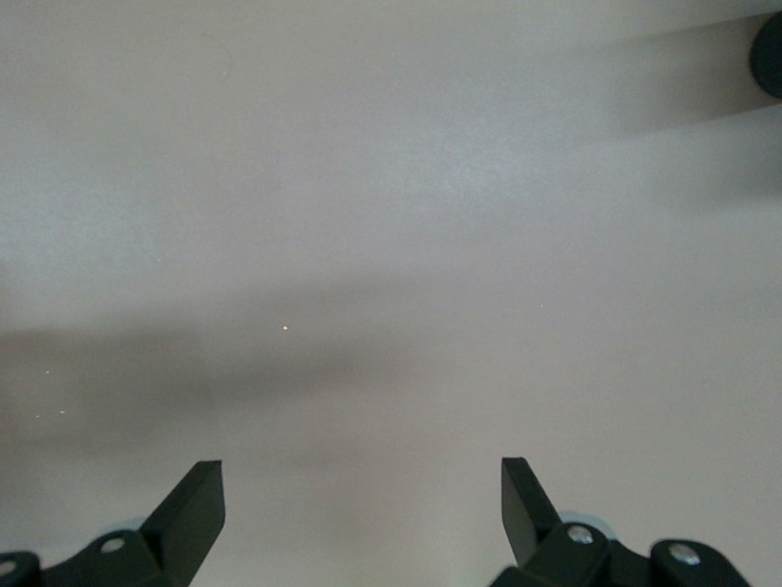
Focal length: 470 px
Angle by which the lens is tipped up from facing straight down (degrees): 9°
